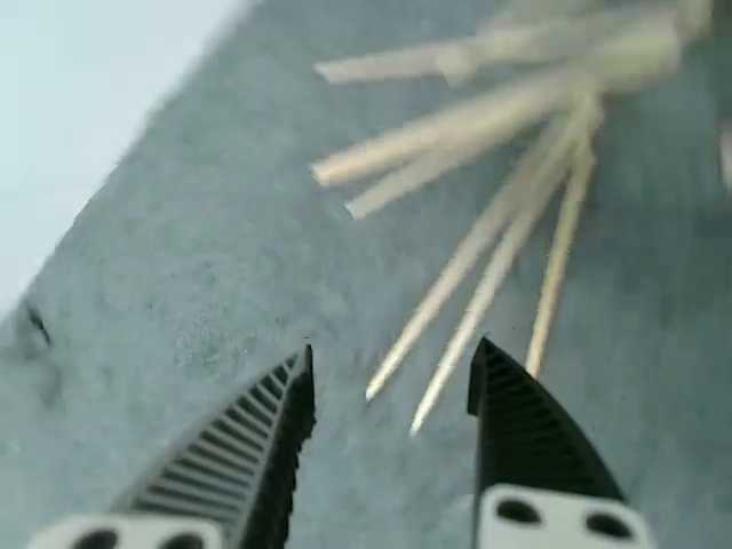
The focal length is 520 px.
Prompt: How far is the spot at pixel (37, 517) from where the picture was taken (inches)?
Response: The spot at pixel (37, 517) lies at roughly 14.3 inches from the camera.

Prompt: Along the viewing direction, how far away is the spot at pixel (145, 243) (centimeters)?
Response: Looking through the camera, the spot at pixel (145, 243) is about 33.1 centimeters away.

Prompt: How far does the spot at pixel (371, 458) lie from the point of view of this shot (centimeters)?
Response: The spot at pixel (371, 458) appears at a camera distance of 26.3 centimeters.

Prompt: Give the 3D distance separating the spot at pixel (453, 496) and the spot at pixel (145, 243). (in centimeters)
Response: The distance separating the spot at pixel (453, 496) and the spot at pixel (145, 243) is roughly 23.4 centimeters.

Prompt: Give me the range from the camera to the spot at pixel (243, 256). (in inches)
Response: From where the picture was taken, the spot at pixel (243, 256) is about 11.9 inches away.

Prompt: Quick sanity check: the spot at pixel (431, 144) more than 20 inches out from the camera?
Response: No

